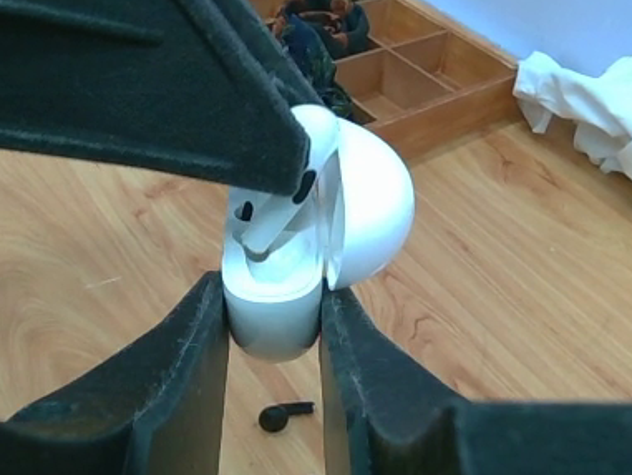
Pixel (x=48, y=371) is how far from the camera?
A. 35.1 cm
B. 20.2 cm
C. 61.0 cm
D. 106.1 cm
A.
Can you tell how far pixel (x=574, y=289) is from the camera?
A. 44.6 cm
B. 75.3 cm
A.
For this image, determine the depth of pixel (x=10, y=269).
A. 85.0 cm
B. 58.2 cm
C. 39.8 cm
C.
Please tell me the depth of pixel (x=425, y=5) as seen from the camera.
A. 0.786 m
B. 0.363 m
A.
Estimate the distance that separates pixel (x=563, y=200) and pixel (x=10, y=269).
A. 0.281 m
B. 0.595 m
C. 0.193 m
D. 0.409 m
D.
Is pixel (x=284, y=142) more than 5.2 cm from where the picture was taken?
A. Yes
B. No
A.
